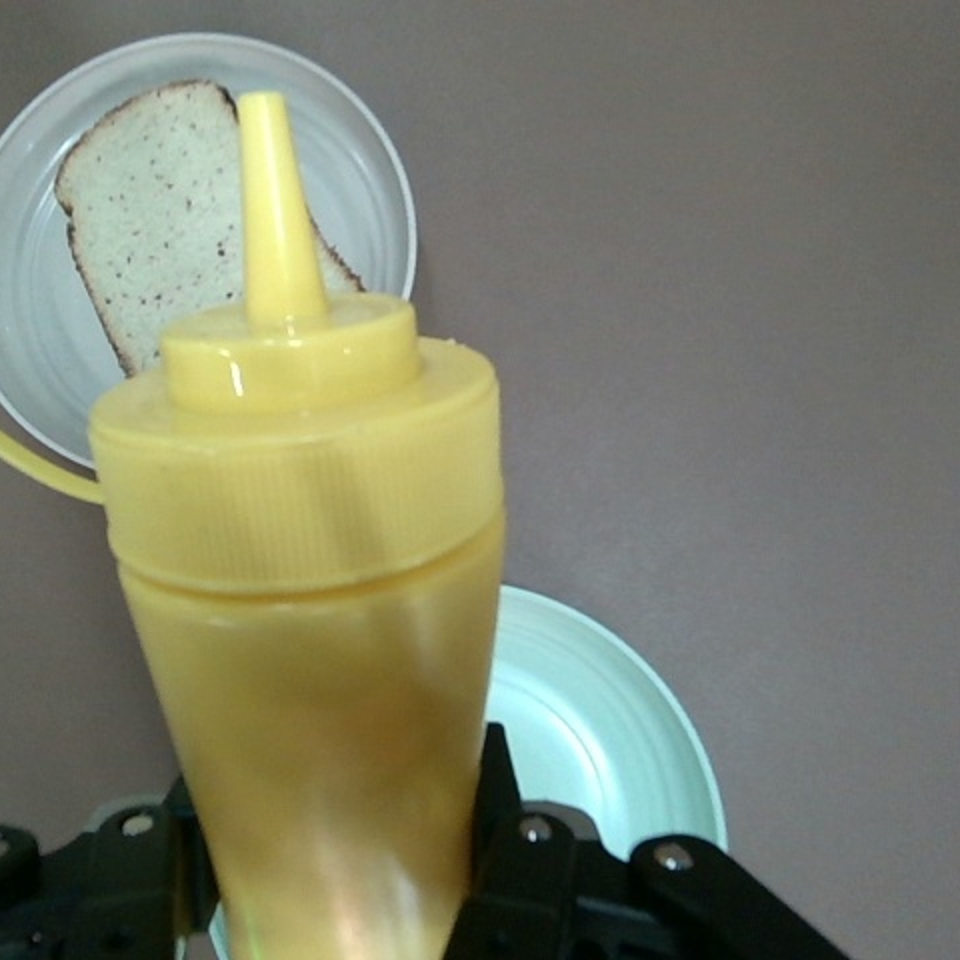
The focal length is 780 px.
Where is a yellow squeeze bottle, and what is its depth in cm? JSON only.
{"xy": [299, 471], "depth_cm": 9.2}
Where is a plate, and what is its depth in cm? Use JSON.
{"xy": [33, 329], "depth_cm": 34.5}
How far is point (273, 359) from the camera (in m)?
0.10
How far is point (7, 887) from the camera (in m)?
0.10
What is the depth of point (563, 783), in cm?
31.0
